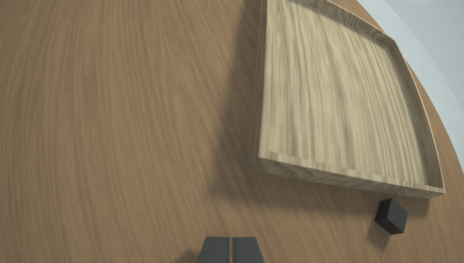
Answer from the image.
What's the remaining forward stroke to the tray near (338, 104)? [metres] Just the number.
0.071

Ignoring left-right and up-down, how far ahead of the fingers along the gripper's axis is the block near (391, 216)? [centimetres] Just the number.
2.3

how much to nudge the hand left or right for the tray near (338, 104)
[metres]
right by 0.080

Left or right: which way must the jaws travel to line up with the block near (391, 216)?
right

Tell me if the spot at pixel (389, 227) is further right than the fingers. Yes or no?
yes

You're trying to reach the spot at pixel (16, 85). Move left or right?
left

